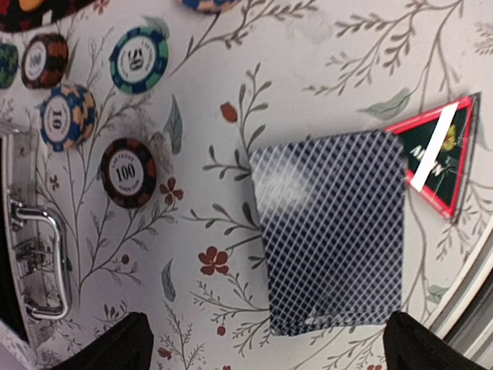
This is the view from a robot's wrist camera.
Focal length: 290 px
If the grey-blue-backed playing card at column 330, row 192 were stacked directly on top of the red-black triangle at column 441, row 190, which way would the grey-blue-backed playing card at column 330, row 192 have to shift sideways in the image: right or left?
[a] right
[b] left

a

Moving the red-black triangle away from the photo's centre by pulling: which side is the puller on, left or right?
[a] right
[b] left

a

